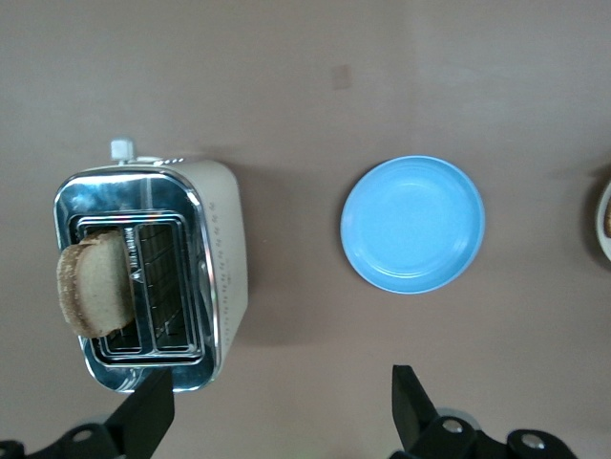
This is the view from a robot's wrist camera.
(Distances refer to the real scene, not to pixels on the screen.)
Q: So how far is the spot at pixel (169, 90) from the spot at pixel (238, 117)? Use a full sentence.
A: Between the spot at pixel (169, 90) and the spot at pixel (238, 117), the distance is 3.9 in.
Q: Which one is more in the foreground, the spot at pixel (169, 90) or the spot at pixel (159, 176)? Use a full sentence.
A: Between the spot at pixel (169, 90) and the spot at pixel (159, 176), the one more in the foreground is the spot at pixel (159, 176).
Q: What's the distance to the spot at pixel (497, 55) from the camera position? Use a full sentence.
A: The spot at pixel (497, 55) has a depth from the camera of 19.1 in.
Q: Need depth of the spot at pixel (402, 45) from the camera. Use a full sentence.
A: From the lens, the spot at pixel (402, 45) is about 19.0 in away.
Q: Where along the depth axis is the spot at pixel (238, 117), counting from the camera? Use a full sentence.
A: The spot at pixel (238, 117) appears at a camera distance of 20.0 in.
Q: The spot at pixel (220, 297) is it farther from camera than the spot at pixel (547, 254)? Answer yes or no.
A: No
